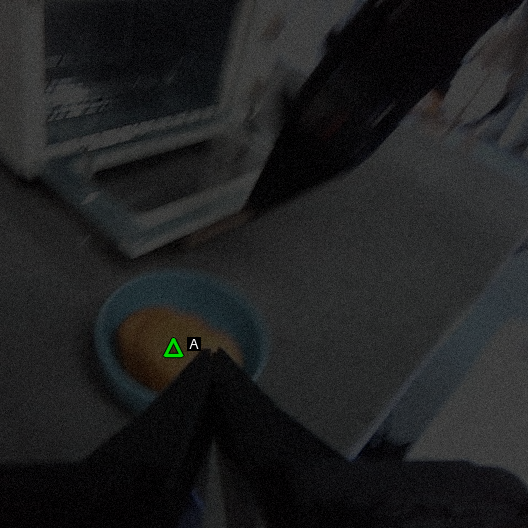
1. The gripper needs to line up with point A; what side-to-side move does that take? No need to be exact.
left 3 cm
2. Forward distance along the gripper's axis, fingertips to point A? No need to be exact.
19 cm
